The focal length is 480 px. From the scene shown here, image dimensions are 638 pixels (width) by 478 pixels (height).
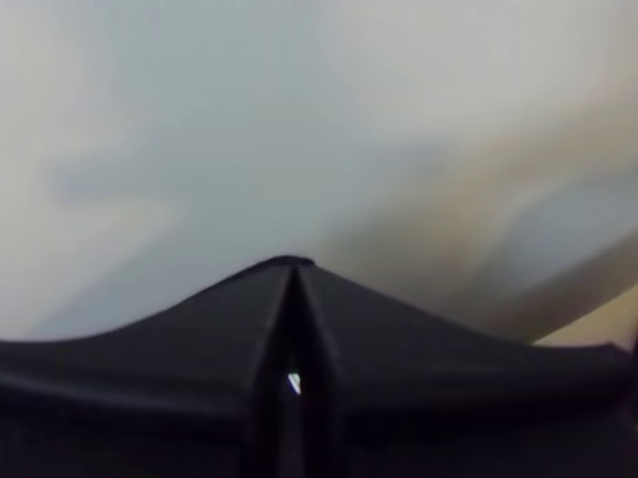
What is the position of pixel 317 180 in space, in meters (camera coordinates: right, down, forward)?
(-0.001, -0.025, 0.205)

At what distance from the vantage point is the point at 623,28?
0.635 feet

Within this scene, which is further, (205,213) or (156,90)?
(205,213)

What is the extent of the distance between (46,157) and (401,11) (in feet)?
0.46

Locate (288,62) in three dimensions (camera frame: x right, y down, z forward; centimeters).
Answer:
(-1.1, -6.1, 15.8)

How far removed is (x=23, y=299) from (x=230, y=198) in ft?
0.40

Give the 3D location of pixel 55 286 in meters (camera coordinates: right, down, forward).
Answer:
(-0.125, 0.028, 0.208)

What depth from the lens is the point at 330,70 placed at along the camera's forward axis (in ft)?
0.54

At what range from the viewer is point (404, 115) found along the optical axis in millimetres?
192

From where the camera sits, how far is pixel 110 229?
7.51 inches

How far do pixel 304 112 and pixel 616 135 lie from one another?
0.21m

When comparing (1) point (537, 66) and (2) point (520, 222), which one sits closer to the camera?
(1) point (537, 66)

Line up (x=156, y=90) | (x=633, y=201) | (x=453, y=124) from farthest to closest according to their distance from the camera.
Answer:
(x=633, y=201)
(x=453, y=124)
(x=156, y=90)

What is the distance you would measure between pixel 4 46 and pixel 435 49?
156 millimetres

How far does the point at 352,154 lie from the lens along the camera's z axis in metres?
0.20

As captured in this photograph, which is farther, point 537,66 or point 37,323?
point 37,323

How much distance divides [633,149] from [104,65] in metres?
0.32

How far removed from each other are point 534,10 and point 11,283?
10.57 inches

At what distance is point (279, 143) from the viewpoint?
7.24 inches

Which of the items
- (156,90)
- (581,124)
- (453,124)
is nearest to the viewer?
(156,90)

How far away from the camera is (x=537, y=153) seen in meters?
0.24

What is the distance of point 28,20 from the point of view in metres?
0.12

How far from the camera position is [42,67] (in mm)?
130
